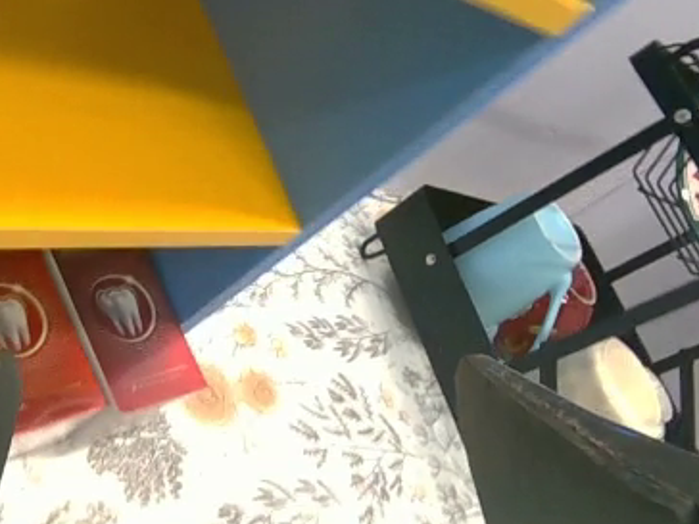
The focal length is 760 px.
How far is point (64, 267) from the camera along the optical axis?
325 millimetres

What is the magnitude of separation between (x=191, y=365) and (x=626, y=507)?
0.927ft

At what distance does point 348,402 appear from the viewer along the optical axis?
507 mm

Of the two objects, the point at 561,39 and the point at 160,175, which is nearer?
the point at 561,39

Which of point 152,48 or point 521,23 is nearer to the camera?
point 521,23

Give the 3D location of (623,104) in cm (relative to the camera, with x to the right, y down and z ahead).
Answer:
(23.0, -13.4, 68.0)

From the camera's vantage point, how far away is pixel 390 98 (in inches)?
11.42

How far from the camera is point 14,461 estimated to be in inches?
12.49

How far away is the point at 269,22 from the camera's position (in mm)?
324

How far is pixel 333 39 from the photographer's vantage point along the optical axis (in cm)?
30.5

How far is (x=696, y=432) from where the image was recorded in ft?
2.509

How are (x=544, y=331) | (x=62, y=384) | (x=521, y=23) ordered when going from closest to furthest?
(x=521, y=23) < (x=62, y=384) < (x=544, y=331)

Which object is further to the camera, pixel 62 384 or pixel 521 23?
pixel 62 384

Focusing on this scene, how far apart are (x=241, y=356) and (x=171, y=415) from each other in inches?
2.80

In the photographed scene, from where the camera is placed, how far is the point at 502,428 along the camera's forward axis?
12.9 cm

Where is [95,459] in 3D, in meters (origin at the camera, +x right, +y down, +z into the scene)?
(-0.122, 0.095, 0.348)

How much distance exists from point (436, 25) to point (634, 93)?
444 millimetres

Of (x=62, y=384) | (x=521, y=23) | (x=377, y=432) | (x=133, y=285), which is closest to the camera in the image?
(x=521, y=23)

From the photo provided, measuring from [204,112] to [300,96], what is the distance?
0.133 ft

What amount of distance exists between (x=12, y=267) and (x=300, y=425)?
217 mm

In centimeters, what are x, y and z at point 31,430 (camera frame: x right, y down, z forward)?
(-12.5, 6.7, 28.1)

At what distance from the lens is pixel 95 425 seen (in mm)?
319

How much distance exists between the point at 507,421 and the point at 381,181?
18.4 cm
